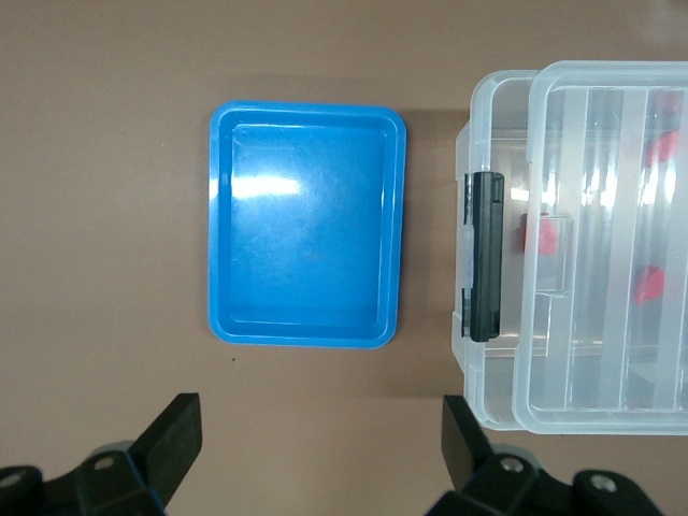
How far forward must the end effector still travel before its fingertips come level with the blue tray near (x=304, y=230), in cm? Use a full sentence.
The axial distance from the jaws to the blue tray near (x=304, y=230) is 44.0 cm.
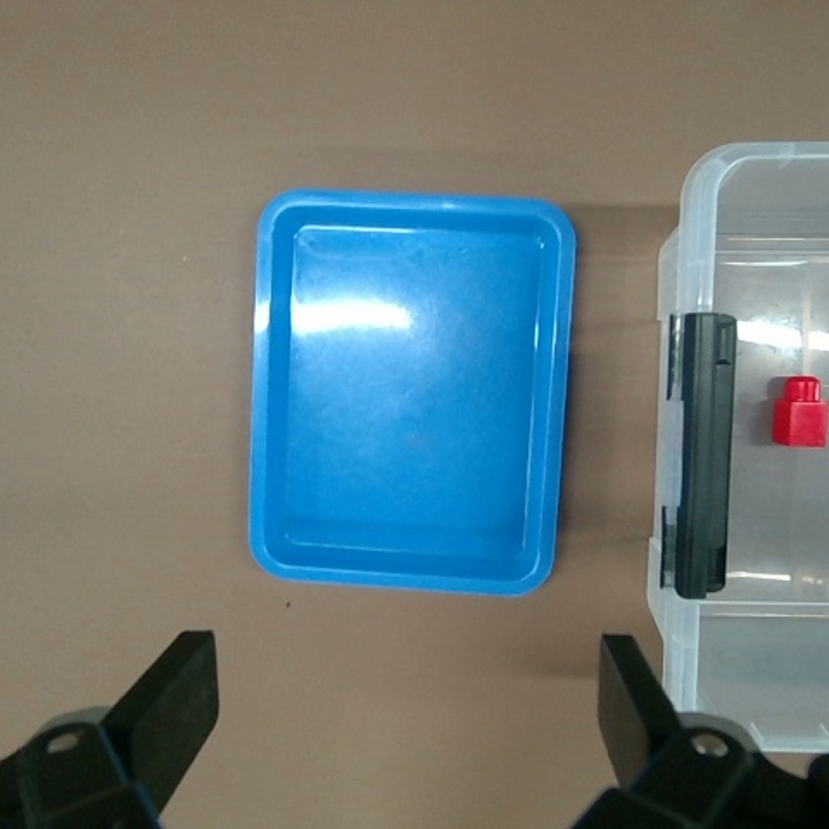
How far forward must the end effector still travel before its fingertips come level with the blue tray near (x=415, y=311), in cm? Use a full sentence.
The axial distance from the jaws to the blue tray near (x=415, y=311) is 43.1 cm.
